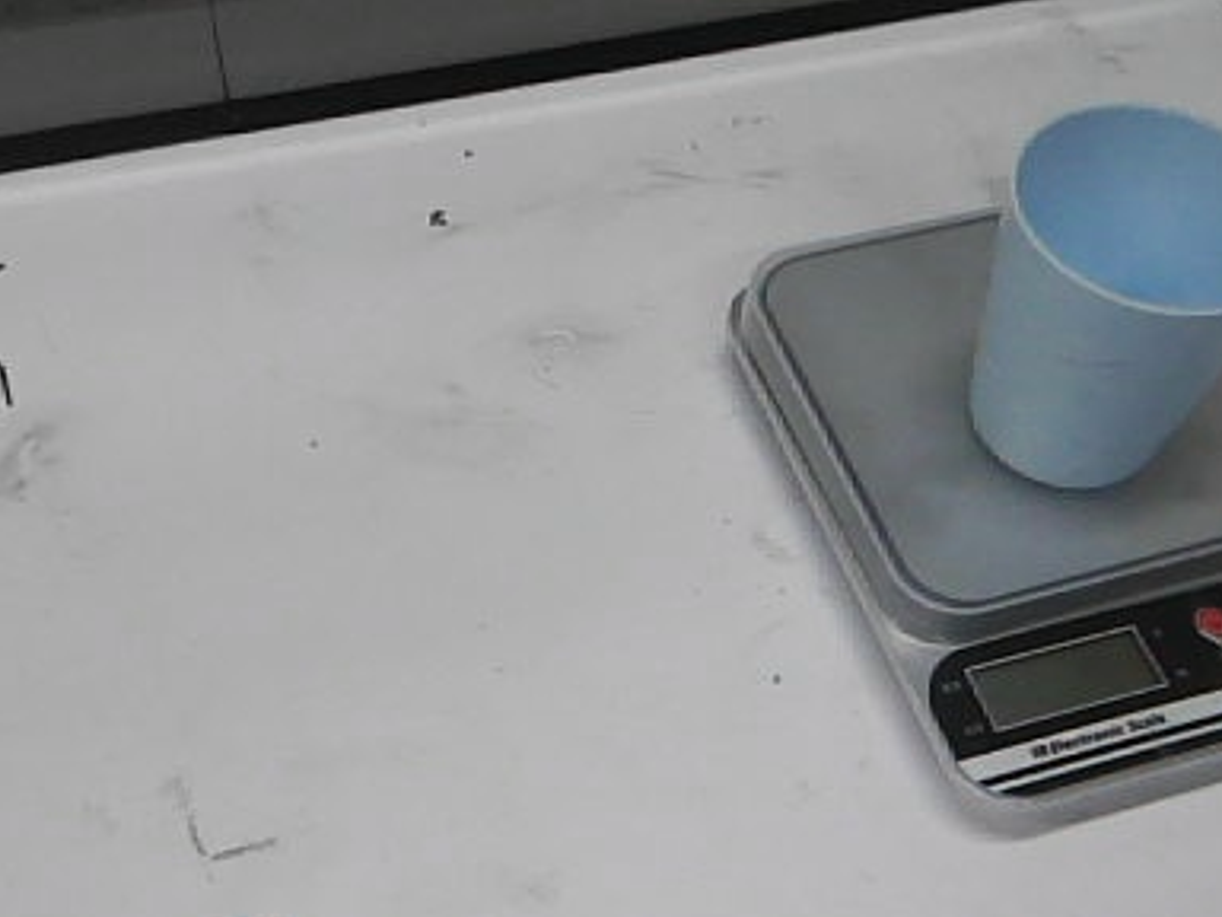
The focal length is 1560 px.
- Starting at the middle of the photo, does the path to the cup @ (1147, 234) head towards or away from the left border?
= away from
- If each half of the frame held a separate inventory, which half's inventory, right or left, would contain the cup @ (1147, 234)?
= right
